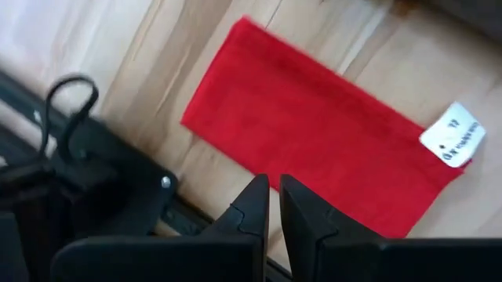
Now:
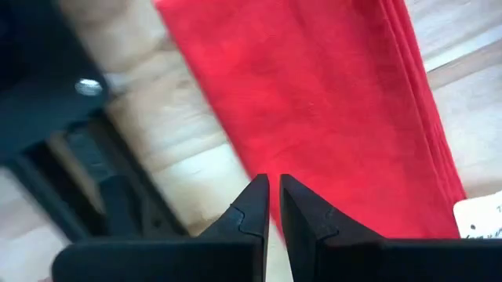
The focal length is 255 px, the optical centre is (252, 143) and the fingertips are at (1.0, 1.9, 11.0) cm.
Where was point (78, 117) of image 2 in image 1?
[166, 202]
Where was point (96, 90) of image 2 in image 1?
[170, 182]
